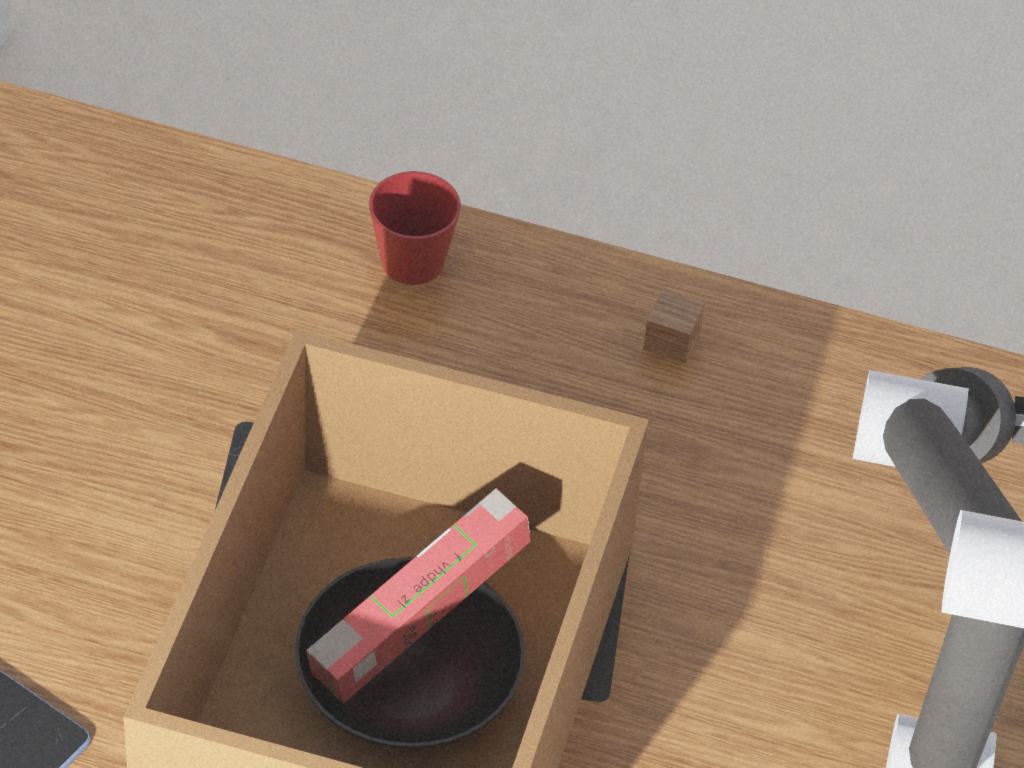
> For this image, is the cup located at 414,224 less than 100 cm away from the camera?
No
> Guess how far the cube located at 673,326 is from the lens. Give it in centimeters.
285 cm
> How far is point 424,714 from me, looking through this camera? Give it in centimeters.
261 cm
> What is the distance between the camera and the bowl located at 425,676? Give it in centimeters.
264 cm
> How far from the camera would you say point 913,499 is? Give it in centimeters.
279 cm
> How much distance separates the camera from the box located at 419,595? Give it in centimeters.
259 cm
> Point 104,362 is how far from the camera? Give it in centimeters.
284 cm
